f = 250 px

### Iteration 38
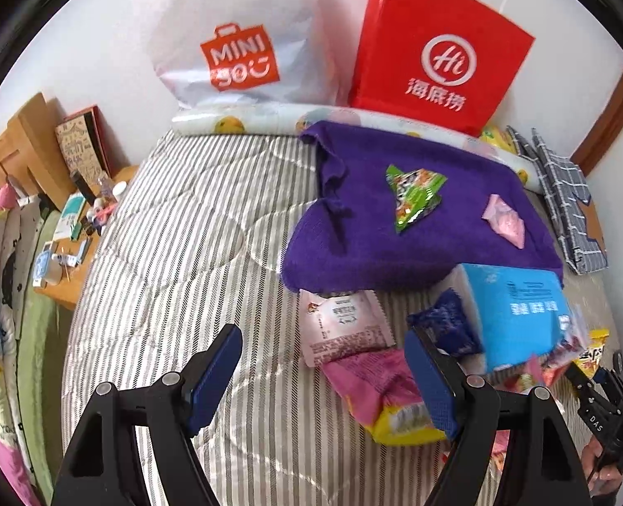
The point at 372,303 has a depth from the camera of 20.0 cm.

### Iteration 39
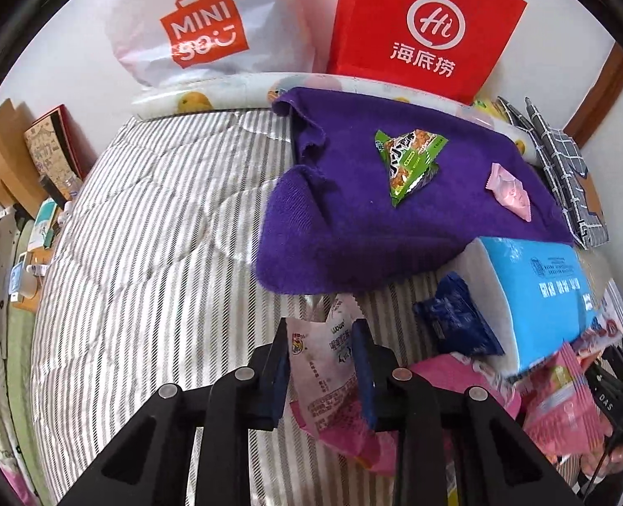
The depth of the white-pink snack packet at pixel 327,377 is 11.1 cm.
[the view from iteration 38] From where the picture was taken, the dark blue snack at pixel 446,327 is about 16.0 cm away.
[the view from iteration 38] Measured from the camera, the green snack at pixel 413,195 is 22.8 cm away.
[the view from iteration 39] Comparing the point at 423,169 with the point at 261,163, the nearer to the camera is the point at 423,169.
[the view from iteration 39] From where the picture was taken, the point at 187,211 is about 18.6 cm away.
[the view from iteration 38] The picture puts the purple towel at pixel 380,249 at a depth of 23.3 cm.
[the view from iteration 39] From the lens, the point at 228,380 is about 7.2 cm away.
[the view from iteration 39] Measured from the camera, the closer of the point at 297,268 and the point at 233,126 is the point at 297,268.
